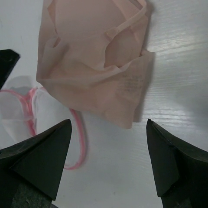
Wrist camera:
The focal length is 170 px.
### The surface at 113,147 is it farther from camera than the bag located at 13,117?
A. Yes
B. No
B

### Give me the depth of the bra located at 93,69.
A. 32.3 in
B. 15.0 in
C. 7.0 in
C

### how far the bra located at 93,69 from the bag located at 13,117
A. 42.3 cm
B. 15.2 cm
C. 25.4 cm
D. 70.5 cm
C

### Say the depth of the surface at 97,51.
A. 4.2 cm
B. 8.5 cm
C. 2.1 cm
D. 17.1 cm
D

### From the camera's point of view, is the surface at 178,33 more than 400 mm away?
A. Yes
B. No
B

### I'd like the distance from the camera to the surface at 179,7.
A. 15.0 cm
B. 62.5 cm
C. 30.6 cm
A

